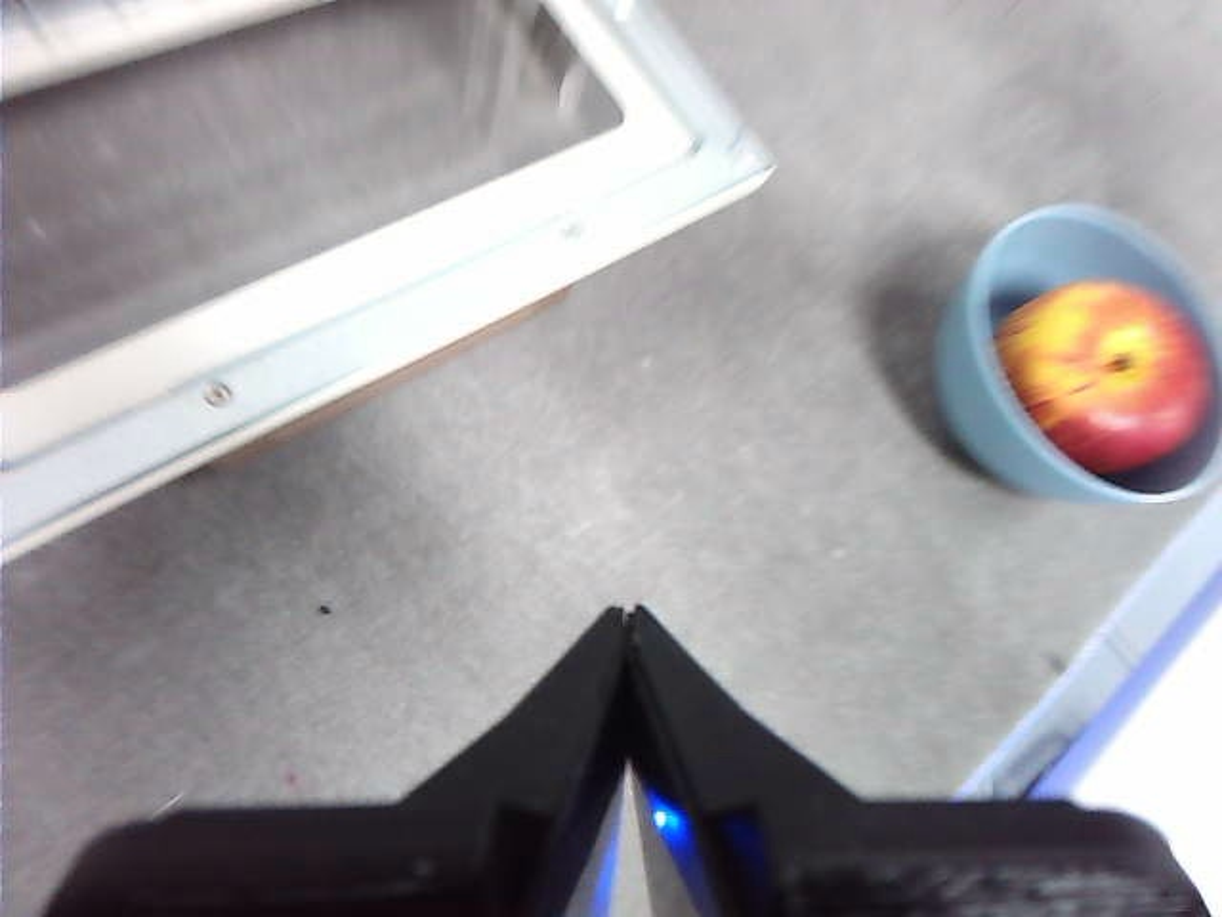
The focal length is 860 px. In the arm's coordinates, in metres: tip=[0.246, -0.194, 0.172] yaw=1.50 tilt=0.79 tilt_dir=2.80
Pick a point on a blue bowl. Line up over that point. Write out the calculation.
Blue bowl: pixel (1054, 247)
Going straight down, the gripper lands at: (491, 755)
Error right in the image ≈ 0.216 m
Error up in the image ≈ 0.199 m
Image right, in the arm's axes = (cos(yaw), sin(yaw)) = (cos(1.50), sin(1.50)) = (0.071, 0.997)
Image up, in the arm's axes = (-sin(yaw), cos(yaw)) = (-0.997, 0.071)
Move = error right · image right + error up · image up = 0.216 · (0.071, 0.997) + 0.199 · (-0.997, 0.071) = (-0.183, 0.229) m
Goal = tip + move = (0.246, -0.194) + (-0.183, 0.229) = (0.063, 0.035) m
Length of the move = √((-0.183)² + 0.229²) = 0.293 m
Lined up before the move (within 0.02 m)? 0.293 ≥ 0.02, so no
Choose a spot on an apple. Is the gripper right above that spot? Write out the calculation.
Apple: pixel (1104, 363)
Going straight down, the gripper lands at: (491, 755)
Error right in the image ≈ 0.211 m
Error up in the image ≈ 0.135 m
Image right, in the arm's axes = (cos(yaw), sin(yaw)) = (cos(1.50), sin(1.50)) = (0.071, 0.997)
Image up, in the arm's axes = (-sin(yaw), cos(yaw)) = (-0.997, 0.071)
Move = error right · image right + error up · image up = 0.211 · (0.071, 0.997) + 0.135 · (-0.997, 0.071) = (-0.120, 0.220) m
Goal = tip + move = (0.246, -0.194) + (-0.120, 0.220) = (0.126, 0.026) m
Length of the move = √((-0.120)² + 0.220²) = 0.251 m
Lined up (within 0.02 m)? 0.251 ≥ 0.02, so no
